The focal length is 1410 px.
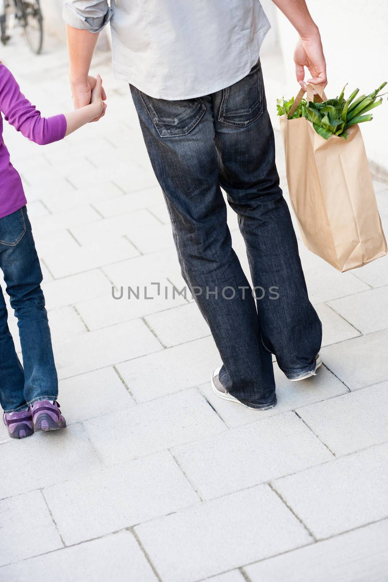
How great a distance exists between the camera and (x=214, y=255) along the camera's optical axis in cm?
453

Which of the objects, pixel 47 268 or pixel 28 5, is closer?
pixel 47 268

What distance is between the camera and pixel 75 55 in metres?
4.12

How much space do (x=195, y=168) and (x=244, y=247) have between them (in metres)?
3.26

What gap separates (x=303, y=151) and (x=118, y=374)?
1589mm

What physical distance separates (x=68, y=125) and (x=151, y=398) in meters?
1.31

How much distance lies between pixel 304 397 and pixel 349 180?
93cm

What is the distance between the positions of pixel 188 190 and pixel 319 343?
99 centimetres

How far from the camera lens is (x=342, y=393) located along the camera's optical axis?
16.4 feet

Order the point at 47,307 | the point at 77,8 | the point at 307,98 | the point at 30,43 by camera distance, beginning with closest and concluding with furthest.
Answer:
the point at 77,8 → the point at 307,98 → the point at 47,307 → the point at 30,43

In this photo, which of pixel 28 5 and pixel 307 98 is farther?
pixel 28 5

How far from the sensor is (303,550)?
12.3 feet

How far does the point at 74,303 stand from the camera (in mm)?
6984

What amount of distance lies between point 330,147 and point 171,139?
0.56 meters

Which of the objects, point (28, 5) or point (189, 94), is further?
point (28, 5)

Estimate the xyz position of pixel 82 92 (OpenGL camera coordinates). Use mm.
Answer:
(-350, 621, -4406)

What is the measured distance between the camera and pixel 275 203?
4645 mm

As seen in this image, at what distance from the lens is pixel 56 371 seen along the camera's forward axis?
5430mm

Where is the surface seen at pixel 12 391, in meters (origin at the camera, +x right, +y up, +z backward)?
(-0.67, -0.37, -5.20)

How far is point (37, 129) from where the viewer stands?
4.36 metres

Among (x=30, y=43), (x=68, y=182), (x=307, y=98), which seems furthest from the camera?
(x=30, y=43)

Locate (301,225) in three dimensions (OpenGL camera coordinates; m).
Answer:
(0.37, 0.23, -4.90)

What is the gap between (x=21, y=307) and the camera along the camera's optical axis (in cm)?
508
